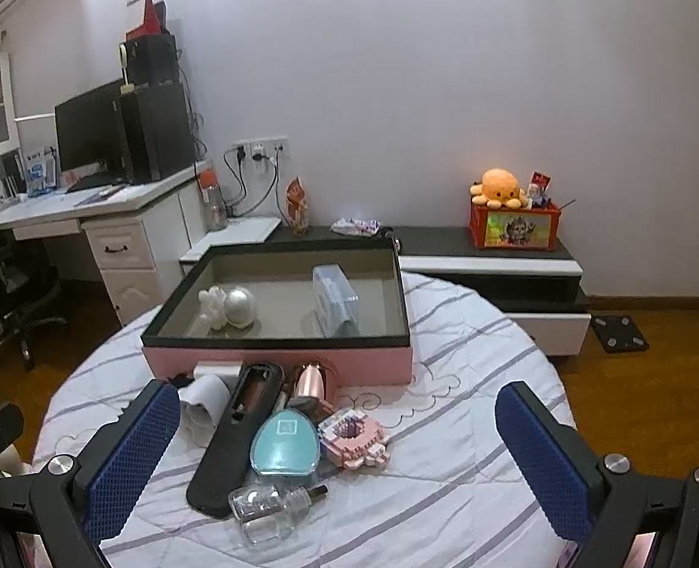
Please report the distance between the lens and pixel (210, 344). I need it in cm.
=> 35.2
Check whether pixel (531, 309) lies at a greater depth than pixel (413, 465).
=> Yes.
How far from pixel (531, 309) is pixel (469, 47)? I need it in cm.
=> 98.8
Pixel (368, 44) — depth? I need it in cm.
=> 121.6
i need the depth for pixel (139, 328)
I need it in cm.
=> 46.3
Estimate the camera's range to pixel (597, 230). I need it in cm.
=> 141.5
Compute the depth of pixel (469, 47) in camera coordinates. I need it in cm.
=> 116.4
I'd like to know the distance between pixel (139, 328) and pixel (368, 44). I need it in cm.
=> 127.6
